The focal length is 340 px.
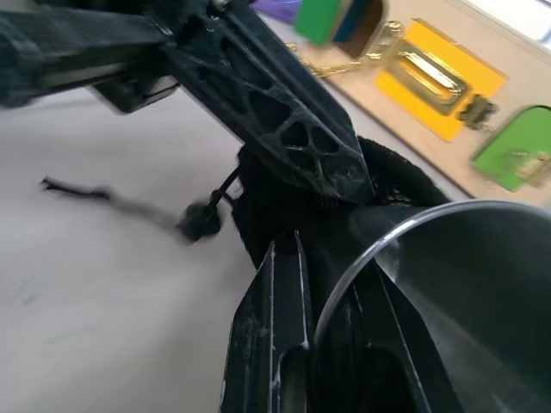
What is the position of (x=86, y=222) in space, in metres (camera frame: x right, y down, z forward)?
(-0.089, 0.008, 0.160)

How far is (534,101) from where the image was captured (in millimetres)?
286

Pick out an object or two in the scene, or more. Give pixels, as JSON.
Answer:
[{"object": "cord", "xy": [91, 191]}, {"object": "cup", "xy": [464, 293]}]

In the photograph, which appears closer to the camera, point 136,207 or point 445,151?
point 136,207

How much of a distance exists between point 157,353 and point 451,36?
344mm

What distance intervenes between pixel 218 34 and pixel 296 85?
24 millimetres

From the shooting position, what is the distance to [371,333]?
5.9cm

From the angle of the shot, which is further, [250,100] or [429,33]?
[429,33]

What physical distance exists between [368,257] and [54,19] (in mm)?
75

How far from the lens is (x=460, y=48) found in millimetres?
304

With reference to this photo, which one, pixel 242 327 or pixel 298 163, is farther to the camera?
pixel 298 163

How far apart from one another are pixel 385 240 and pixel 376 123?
33.5 cm

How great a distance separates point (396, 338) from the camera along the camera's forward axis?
59mm

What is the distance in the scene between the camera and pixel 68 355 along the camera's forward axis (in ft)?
0.40

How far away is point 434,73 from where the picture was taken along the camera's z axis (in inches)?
12.69

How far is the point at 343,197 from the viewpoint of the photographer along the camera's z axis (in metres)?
0.10

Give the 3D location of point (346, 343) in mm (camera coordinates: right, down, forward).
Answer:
(14, 26, 63)

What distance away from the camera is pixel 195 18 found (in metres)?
0.09
